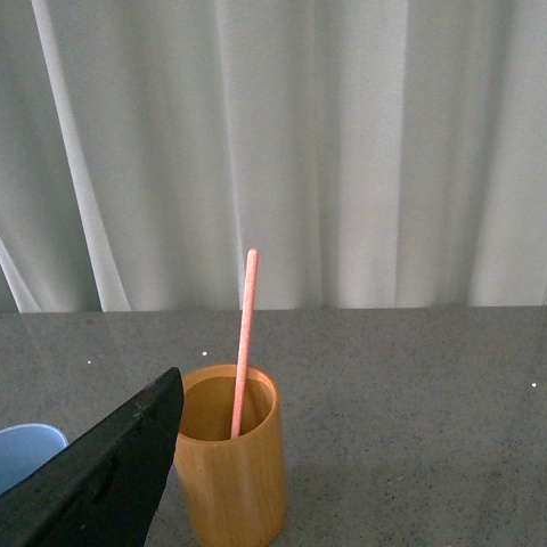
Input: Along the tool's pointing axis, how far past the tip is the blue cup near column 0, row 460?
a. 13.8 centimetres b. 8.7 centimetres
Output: a.
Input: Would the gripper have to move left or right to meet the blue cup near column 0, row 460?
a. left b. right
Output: a.
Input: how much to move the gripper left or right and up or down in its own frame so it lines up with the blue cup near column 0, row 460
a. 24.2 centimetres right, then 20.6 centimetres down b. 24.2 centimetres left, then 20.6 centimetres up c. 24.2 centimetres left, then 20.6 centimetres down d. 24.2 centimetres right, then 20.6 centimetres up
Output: c.
